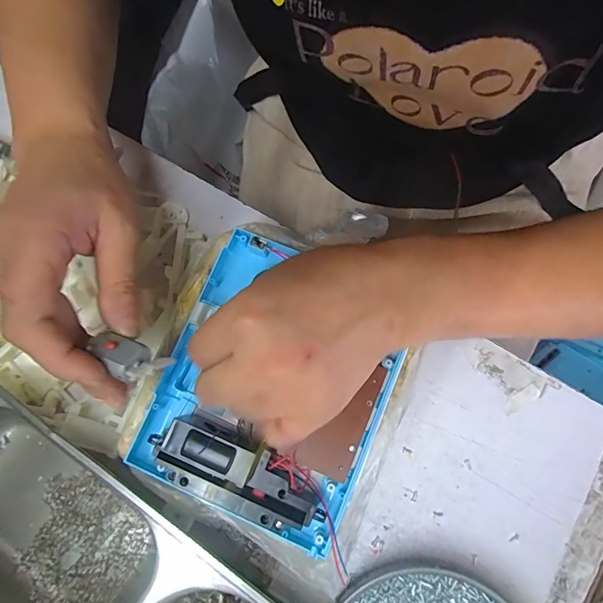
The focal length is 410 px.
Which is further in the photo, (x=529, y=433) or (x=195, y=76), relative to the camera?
(x=195, y=76)

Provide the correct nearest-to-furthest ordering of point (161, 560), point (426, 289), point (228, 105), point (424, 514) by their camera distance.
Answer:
point (426, 289)
point (161, 560)
point (424, 514)
point (228, 105)

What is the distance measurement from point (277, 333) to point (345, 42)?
5.47 inches

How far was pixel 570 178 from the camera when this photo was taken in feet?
1.237

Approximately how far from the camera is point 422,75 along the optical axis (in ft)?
0.665

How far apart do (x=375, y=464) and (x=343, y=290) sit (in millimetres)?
113

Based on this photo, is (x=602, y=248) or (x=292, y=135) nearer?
(x=602, y=248)

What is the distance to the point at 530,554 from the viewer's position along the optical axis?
267 mm

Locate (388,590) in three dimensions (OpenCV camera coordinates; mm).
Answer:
(54, 180, 256)

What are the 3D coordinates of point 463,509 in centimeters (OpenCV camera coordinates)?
(10.7, 13.8, 27.4)

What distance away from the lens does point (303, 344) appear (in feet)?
0.616

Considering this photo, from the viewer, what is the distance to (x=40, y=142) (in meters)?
0.222

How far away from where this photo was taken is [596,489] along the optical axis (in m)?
0.276

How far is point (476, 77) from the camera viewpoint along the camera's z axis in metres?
0.197

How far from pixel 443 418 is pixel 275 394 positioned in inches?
5.92

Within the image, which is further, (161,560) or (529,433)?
(529,433)

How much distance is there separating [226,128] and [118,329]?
57.4 cm

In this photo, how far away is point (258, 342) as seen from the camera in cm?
18.2

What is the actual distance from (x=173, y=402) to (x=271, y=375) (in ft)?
0.339

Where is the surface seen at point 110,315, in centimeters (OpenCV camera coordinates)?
(-9.3, 0.7, 20.0)

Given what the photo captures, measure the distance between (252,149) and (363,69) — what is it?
0.268m

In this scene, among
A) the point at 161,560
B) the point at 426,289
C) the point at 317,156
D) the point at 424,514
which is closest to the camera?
the point at 426,289

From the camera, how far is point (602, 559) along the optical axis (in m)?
0.265
